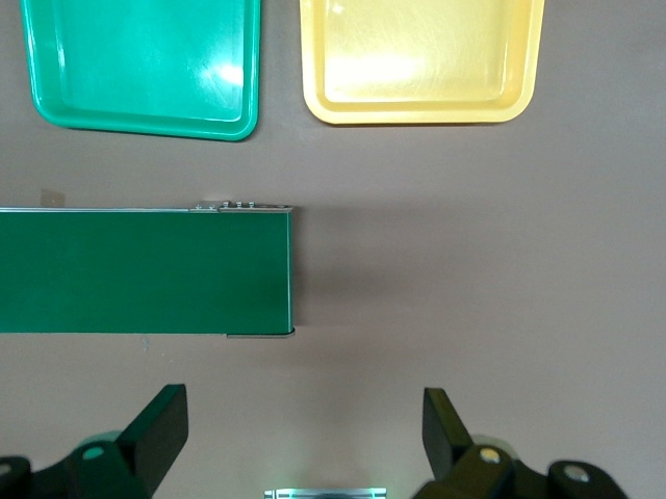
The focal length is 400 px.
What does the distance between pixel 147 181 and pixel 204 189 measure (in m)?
0.07

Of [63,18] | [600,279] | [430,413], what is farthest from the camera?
[600,279]

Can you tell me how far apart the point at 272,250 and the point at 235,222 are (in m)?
0.05

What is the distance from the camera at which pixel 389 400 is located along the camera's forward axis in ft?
1.97

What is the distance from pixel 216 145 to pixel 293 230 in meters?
0.14

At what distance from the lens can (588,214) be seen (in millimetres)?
528

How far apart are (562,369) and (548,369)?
0.068 feet

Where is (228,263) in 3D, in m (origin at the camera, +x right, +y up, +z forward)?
(-0.124, -0.014, 0.466)

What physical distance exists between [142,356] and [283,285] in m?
0.26

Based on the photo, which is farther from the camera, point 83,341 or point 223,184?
point 83,341

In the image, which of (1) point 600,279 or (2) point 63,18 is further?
(1) point 600,279

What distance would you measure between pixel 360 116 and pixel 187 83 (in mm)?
208

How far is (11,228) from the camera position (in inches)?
17.59

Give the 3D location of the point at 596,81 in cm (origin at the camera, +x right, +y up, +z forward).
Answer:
(31.6, 20.5, 48.2)

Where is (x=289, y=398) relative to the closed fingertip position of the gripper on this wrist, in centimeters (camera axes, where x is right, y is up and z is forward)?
(-5.7, -15.9, 43.2)

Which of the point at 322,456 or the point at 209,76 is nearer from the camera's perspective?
the point at 209,76

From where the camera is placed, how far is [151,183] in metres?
0.50

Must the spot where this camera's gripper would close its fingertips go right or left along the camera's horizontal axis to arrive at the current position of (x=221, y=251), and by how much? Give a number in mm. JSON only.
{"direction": "left", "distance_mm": 120}

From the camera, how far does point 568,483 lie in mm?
93

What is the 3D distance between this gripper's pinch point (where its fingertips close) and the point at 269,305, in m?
0.33

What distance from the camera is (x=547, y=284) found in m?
0.55

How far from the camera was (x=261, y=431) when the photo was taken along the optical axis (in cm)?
61.2

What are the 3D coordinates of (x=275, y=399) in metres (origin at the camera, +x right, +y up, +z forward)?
(-0.090, -0.221, 0.596)

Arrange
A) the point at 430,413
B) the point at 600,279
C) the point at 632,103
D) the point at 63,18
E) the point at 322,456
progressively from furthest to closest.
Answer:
the point at 322,456
the point at 600,279
the point at 632,103
the point at 63,18
the point at 430,413

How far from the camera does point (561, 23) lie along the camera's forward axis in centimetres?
46.4

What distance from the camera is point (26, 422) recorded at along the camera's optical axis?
23.56 inches

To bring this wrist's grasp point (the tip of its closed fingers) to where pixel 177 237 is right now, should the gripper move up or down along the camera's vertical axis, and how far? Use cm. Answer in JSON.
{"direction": "up", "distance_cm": 7.5}
